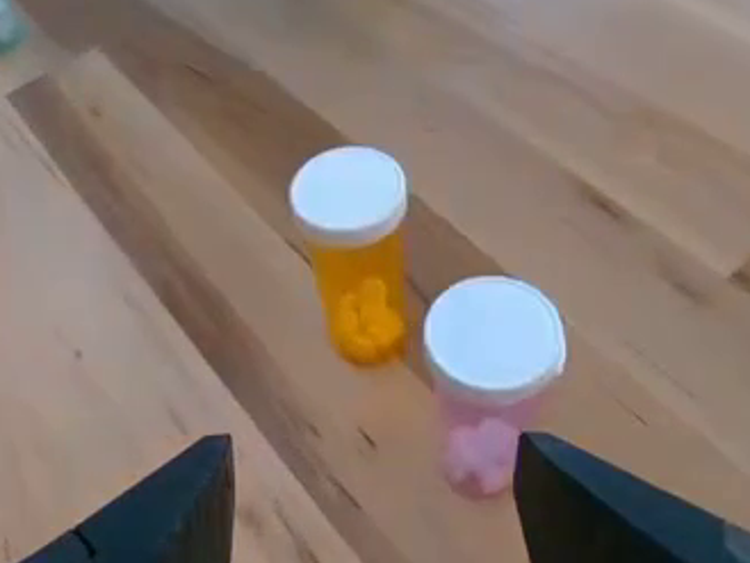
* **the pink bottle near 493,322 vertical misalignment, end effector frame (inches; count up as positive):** 0.3
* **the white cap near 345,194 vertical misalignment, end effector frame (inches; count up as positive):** 1.1
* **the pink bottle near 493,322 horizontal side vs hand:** right
